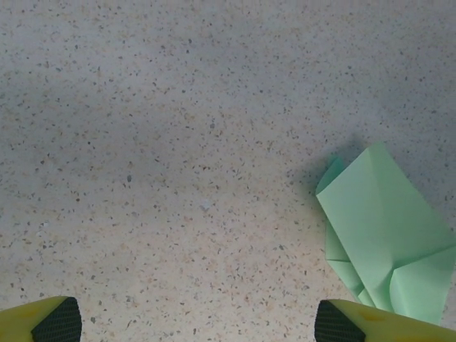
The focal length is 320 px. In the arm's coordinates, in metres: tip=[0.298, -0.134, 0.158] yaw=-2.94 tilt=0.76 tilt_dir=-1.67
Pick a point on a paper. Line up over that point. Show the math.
Paper: at (391, 248)
Where the gripper would land: (143, 291)
Gap right in the picture ≈ 0.199 m
Gap up in the picture ≈ 0.034 m
Picture right, in the arm's axes = (cos(yaw), sin(yaw)) = (cos(-2.94), sin(-2.94)) = (-0.980, -0.200)
Picture up, in the arm's axes = (-sin(yaw), cos(yaw)) = (0.200, -0.980)
Move = gap right × picture right + gap up × picture up = 0.199 × (-0.980, -0.200) + 0.034 × (0.200, -0.980) = (-0.188, -0.073) m
Goal = tip + move = (0.298, -0.134) + (-0.188, -0.073) = (0.110, -0.207) m
Length of the move = √((-0.188)² + (-0.073)²) = 0.202 m
Lined up to begin with (within 0.02 m)? 0.202 ≥ 0.02, so no
